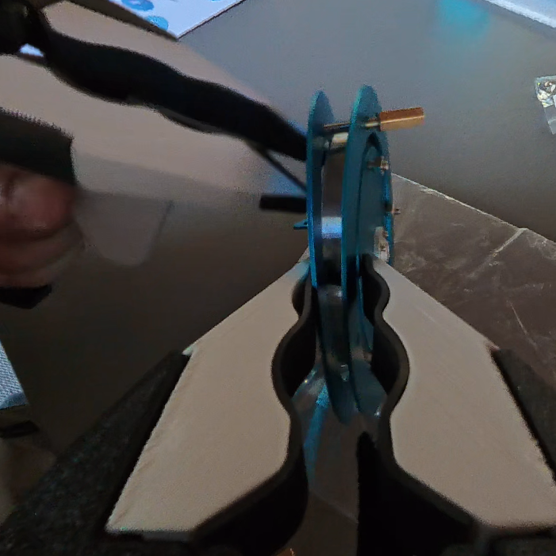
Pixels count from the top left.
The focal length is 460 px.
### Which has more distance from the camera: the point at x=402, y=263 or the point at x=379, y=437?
the point at x=402, y=263

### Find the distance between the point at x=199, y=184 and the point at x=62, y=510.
91 mm

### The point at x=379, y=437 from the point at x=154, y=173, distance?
95 mm

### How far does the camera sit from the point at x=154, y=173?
135 mm

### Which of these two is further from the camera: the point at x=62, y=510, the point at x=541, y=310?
the point at x=541, y=310

